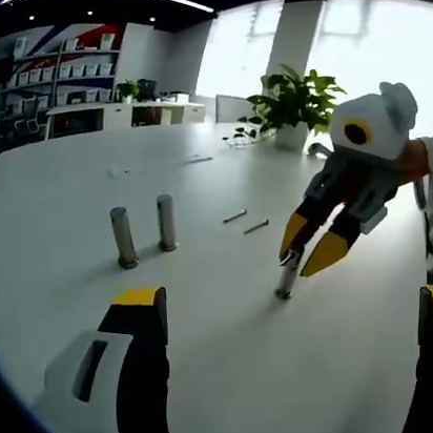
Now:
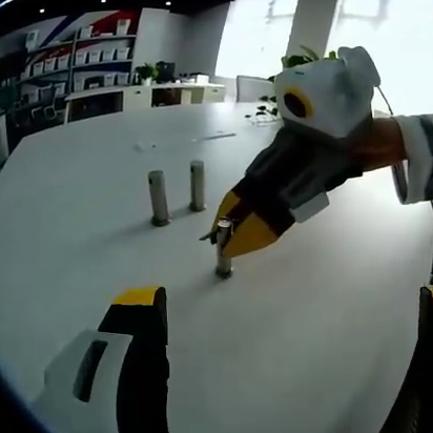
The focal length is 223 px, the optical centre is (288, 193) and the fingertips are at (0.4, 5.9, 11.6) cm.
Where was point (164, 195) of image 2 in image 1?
[129, 235]
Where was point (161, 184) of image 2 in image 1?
[124, 223]
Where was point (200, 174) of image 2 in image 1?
[168, 210]
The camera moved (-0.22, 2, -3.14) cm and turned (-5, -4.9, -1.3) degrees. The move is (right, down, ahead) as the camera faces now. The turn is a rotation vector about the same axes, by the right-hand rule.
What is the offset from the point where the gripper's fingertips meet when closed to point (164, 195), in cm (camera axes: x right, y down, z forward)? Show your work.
Match in image 1: (129, 235)
Lens distortion: too large to triangulate
Estimated depth: about 23.1 cm
Right of the camera: about -14.5 cm
Down from the camera: about 0.2 cm
Offset = (right, down, depth) - fingertips = (-14.5, 0.2, 23.1) - (0.4, 5.9, 11.6) = (-14.9, -5.7, 11.5) cm
Would the fingertips close on that exact spot? no
